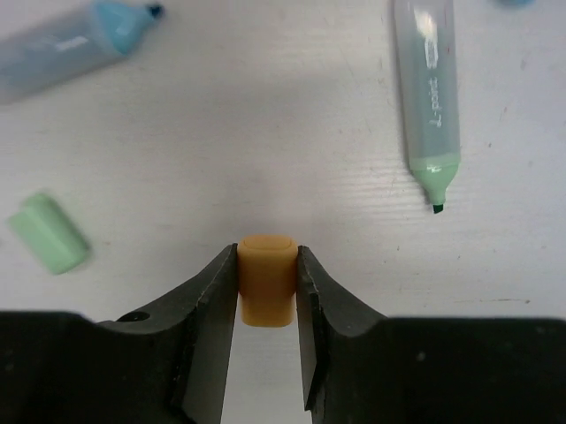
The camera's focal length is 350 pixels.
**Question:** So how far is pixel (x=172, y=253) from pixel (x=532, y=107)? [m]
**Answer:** 0.204

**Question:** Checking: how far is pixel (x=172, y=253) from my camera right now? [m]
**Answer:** 0.204

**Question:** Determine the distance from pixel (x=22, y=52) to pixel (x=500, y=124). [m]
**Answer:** 0.232

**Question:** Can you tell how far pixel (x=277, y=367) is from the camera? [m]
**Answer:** 0.229

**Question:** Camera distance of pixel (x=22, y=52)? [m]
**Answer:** 0.161

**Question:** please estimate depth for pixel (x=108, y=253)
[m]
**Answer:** 0.206

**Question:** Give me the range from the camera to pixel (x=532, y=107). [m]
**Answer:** 0.166

